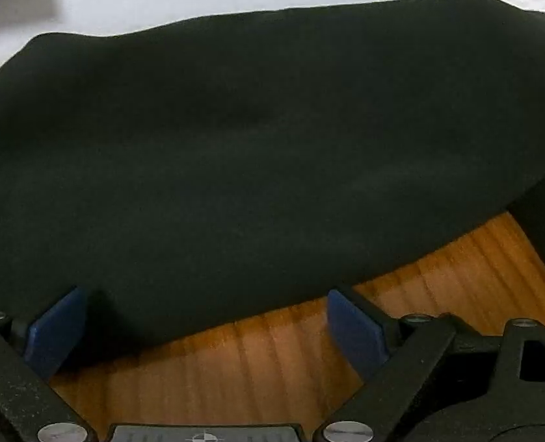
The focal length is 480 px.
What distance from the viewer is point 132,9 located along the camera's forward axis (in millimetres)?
286

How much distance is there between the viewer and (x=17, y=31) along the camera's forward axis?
275 millimetres

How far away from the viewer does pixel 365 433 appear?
0.063 metres

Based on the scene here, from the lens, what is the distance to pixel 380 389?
73 mm

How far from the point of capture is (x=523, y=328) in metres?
0.086
